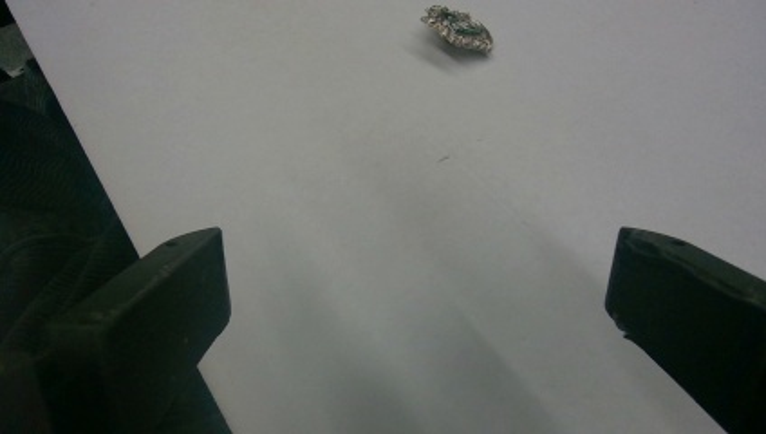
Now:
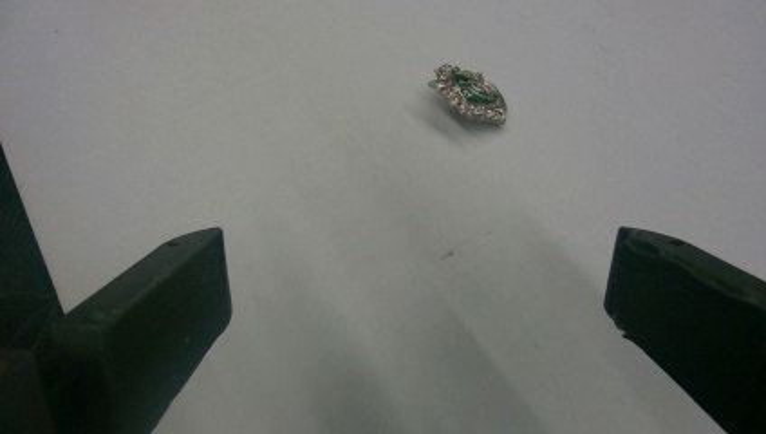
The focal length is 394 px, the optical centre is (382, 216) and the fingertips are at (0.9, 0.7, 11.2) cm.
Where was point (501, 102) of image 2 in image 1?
[486, 35]
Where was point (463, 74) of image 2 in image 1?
[451, 13]
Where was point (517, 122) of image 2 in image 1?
[502, 52]
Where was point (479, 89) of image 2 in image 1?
[466, 24]
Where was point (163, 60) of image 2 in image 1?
[185, 22]
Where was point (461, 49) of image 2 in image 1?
out of view
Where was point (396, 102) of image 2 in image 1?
[393, 41]
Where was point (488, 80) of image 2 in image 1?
[475, 18]
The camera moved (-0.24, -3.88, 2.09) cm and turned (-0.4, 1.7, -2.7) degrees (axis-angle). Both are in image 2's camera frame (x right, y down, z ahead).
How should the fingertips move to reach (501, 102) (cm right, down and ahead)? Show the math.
In image 1: (486, 35)
Lens distortion: small
With the camera's turn undone = (486, 35) rotated by (0.4, -1.7, 2.7) degrees = (482, 38)
Disparity in y = 38 - 102 = -64 px
Pixels from centre = 38 - 216 = -178 px
Depth = (focal length × move down - pixels from centre × move ahead) / disparity = (394 × (-3.88) - (-178) × 2.09) / (-64) = (-1528.72 - (-372.02)) / (-64) = -1156.7 / (-64) = 18.1 cm
Right of the camera = (x - centre x) × depth / focal length = (501 - 382) × 18.1 / 394 = 5.5 cm
Down from the camera = (y - centre y) × depth / focal length = (102 - 216) × 18.1 / 394 = -5.2 cm
Offset = (right, down, depth) - fingertips = (5.5, -5.2, 18.1) - (0.9, 0.7, 11.2) = (4.6, -5.9, 6.9) cm
Between the fingers? no
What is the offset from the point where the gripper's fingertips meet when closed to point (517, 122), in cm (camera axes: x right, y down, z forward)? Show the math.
In image 1: (502, 52)
Lens distortion: small
With the camera's turn undone = (502, 52) rotated by (0.4, -1.7, 2.7) degrees = (497, 56)
Disparity in y = 56 - 122 = -66 px
Pixels from centre = 56 - 216 = -160 px
Depth = (focal length × move down - pixels from centre × move ahead) / disparity = (394 × (-3.88) - (-160) × 2.09) / (-66) = (-1528.72 - (-334.4)) / (-66) = -1194.32 / (-66) = 18.1 cm
Right of the camera = (x - centre x) × depth / focal length = (517 - 382) × 18.1 / 394 = 6.2 cm
Down from the camera = (y - centre y) × depth / focal length = (122 - 216) × 18.1 / 394 = -4.3 cm
Offset = (right, down, depth) - fingertips = (6.2, -4.3, 18.1) - (0.9, 0.7, 11.2) = (5.3, -5.0, 6.9) cm
Between the fingers? no
